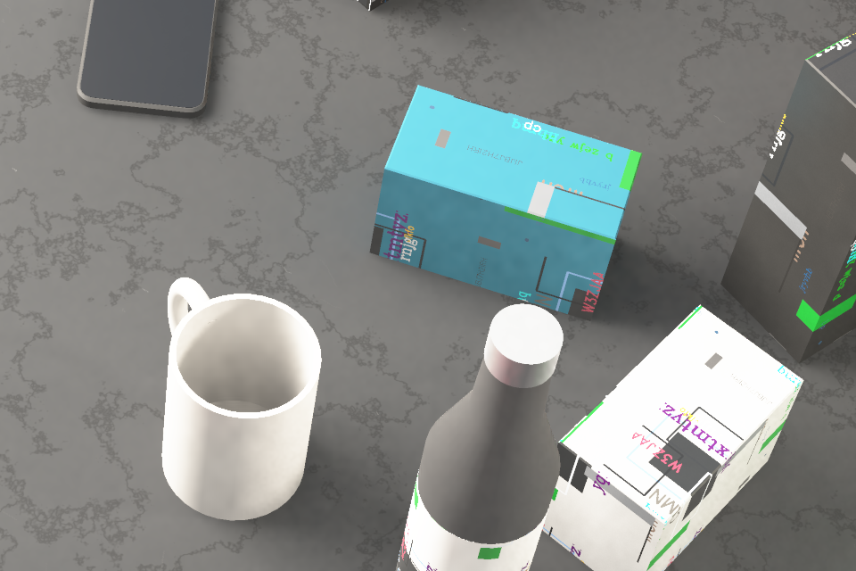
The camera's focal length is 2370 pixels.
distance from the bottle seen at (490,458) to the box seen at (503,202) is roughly 24 cm
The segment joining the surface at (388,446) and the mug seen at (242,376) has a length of 8 cm.
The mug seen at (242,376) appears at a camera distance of 118 cm.
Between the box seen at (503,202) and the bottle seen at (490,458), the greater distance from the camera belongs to the box.
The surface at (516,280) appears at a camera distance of 125 cm.
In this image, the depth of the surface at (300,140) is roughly 131 cm.
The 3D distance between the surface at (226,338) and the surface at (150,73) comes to 22 cm.
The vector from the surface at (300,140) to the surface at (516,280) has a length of 15 cm.
